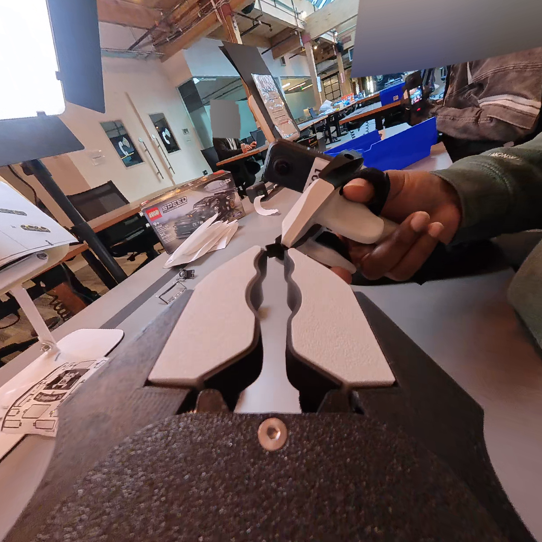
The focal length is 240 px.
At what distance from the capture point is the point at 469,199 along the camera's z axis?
8.07 inches

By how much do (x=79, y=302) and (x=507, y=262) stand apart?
8.447 feet

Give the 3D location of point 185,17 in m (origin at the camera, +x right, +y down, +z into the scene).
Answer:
(-1.579, -4.717, 4.455)

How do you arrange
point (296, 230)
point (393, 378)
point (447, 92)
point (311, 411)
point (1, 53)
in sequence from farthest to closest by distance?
1. point (447, 92)
2. point (1, 53)
3. point (311, 411)
4. point (296, 230)
5. point (393, 378)

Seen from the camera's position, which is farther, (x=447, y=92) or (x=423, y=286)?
(x=447, y=92)

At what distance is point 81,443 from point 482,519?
0.07 meters

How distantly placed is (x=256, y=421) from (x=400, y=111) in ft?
9.95

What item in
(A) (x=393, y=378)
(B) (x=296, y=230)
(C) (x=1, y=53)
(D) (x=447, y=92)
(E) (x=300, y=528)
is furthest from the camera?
(D) (x=447, y=92)

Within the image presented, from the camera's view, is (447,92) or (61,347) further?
(447,92)

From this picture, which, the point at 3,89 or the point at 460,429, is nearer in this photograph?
the point at 460,429

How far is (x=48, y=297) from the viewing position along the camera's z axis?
10.654 feet

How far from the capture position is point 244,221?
0.74 m

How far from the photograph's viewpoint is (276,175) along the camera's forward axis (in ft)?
0.85

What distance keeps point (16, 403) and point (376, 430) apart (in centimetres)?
45.8

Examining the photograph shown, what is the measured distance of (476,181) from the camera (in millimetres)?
210

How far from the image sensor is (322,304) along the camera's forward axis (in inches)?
3.45

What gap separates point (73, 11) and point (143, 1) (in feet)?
18.70

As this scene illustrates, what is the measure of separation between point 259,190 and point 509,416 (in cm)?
89.9

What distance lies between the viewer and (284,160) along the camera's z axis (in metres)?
0.25

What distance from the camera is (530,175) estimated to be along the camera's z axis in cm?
21.2

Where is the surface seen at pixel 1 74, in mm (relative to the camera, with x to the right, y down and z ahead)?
(-463, -341, 426)

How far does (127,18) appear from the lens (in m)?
4.15

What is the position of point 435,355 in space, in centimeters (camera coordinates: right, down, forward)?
(14.1, 7.2, 20.3)
